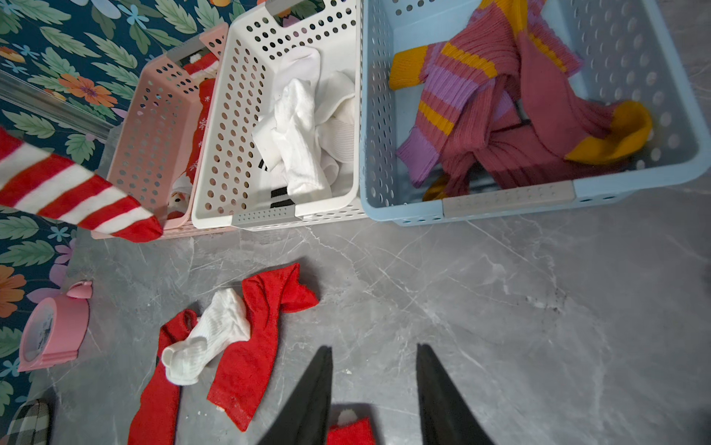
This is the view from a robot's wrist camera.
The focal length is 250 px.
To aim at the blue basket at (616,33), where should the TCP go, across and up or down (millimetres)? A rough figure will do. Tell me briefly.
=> Translate 198 mm right and 122 mm up.
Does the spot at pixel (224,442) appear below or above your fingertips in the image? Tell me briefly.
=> The spot at pixel (224,442) appears below the fingertips in the image.
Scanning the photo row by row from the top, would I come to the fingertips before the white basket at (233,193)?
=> No.
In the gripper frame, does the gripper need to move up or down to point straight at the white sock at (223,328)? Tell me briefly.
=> Move down.
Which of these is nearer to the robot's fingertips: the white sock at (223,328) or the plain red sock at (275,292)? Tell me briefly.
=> the plain red sock
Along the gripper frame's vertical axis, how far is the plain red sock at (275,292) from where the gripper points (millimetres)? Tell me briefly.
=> You'd move 121 mm down.
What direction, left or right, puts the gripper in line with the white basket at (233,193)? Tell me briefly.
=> Looks like left.
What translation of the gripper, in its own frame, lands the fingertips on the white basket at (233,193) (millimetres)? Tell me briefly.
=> Move 181 mm left, 35 mm down and 246 mm forward.
